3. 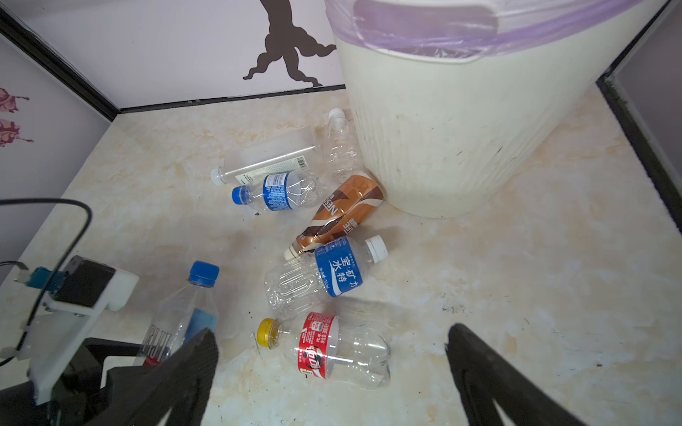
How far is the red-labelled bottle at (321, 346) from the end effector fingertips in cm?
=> 18.7 centimetres
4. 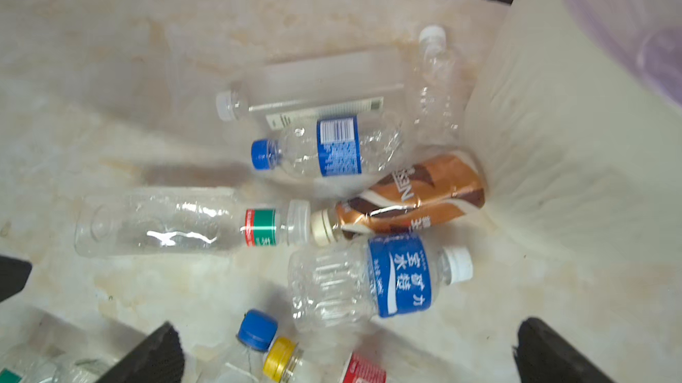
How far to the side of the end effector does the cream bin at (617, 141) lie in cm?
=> Right by 13.7 centimetres
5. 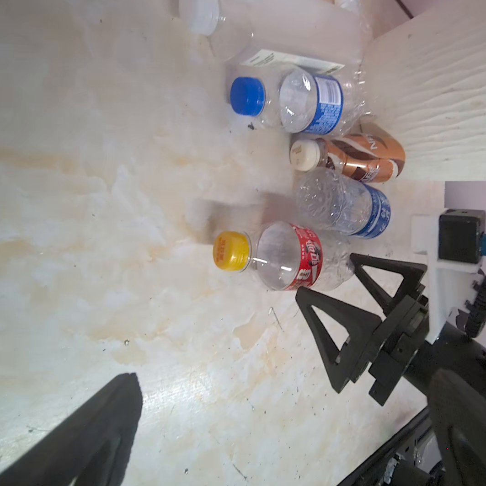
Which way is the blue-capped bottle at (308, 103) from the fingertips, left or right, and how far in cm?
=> Right by 2.9 centimetres
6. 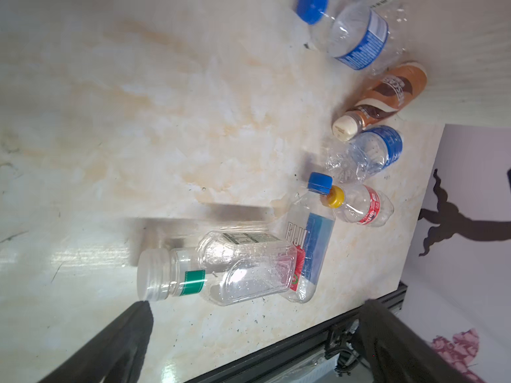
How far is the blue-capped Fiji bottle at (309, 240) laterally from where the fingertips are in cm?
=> Right by 7.2 centimetres
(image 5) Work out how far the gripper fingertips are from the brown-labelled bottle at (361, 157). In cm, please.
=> 30.5 centimetres
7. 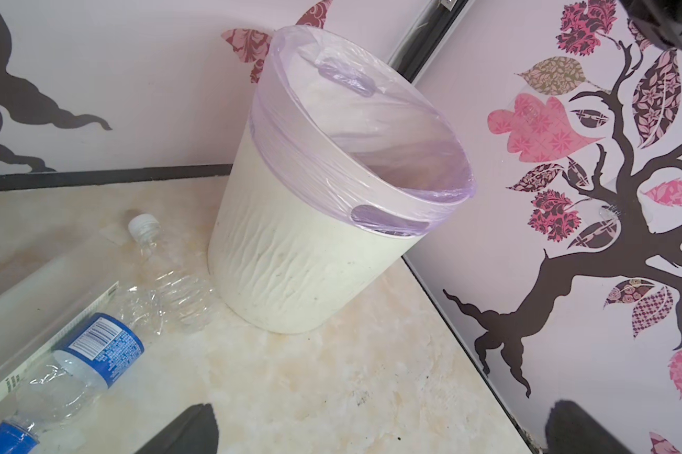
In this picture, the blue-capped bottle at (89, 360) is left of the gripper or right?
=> Left
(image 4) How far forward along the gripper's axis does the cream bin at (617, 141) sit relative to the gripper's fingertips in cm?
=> 9.2 centimetres
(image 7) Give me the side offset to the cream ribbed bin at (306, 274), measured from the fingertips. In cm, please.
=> Left by 7.7 centimetres
